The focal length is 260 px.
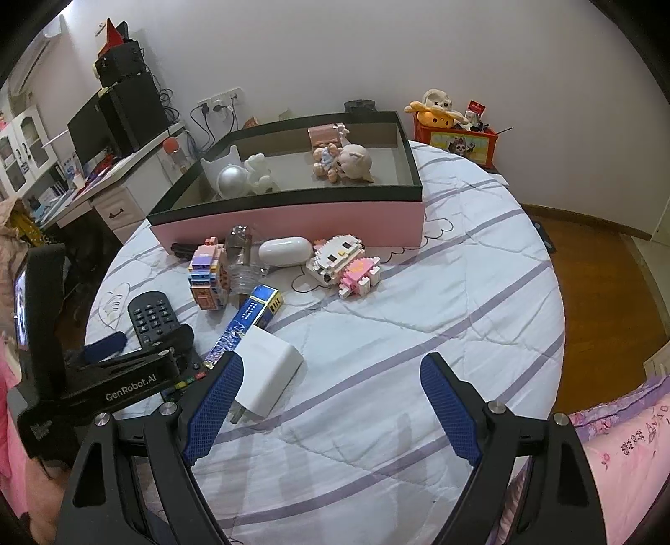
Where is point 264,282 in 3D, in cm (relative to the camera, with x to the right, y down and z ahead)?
(-5.5, -0.4, 21.3)

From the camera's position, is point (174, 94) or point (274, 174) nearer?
point (274, 174)

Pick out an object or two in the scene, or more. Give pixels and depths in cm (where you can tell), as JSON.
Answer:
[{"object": "white charger", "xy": [268, 369], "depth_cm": 14.6}, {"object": "blue-and-gold box", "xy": [247, 323], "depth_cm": 17.6}, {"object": "white block cat", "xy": [339, 256], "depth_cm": 18.7}, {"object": "silver ball", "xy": [233, 180], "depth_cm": 26.7}, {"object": "clear bottle", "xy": [243, 260]}, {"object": "white case", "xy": [285, 250], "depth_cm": 19.6}]

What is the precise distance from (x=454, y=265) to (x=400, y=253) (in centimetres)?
4.7

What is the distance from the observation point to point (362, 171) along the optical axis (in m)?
0.26

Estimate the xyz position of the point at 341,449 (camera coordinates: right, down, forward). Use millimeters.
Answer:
(6, 91, 125)

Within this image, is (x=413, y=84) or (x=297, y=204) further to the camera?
(x=413, y=84)

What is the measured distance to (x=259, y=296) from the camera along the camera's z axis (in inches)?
7.47

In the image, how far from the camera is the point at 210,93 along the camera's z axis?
874 millimetres

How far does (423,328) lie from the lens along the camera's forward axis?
0.539 feet

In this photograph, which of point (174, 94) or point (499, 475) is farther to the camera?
point (174, 94)

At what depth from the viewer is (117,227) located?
0.87 m

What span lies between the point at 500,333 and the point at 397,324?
0.08 metres

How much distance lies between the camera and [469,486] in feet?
0.14

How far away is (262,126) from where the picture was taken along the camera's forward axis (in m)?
0.34

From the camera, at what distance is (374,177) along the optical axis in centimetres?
28.5

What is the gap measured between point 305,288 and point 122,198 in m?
1.06

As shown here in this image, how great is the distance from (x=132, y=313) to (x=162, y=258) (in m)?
0.09
